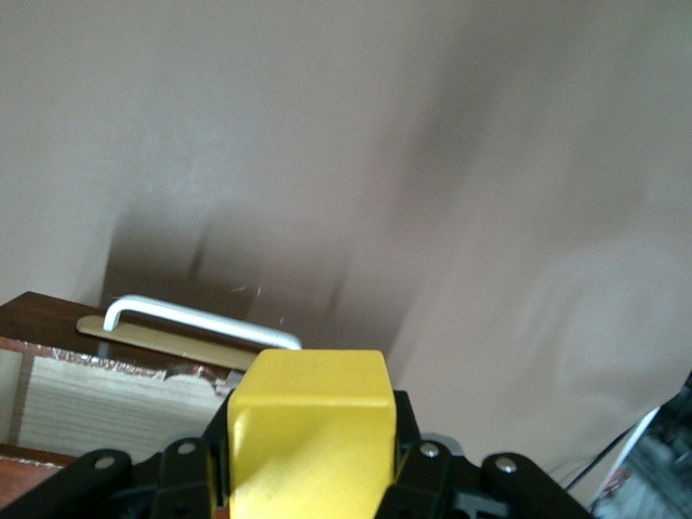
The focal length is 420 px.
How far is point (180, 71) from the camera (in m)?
0.428
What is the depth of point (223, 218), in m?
0.483
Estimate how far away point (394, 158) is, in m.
0.481
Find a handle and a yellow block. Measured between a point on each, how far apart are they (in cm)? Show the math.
Handle: at (243, 330), depth ≈ 36.5 cm
Yellow block: at (314, 411), depth ≈ 13.0 cm
Difference in the image plane ≈ 8.2 cm
Depth difference = 36.5 − 13.0 = 23.5 cm
Total distance = √(difference in the image plane² + depth difference²) = √(8.2² + 23.5²) = 24.9 cm
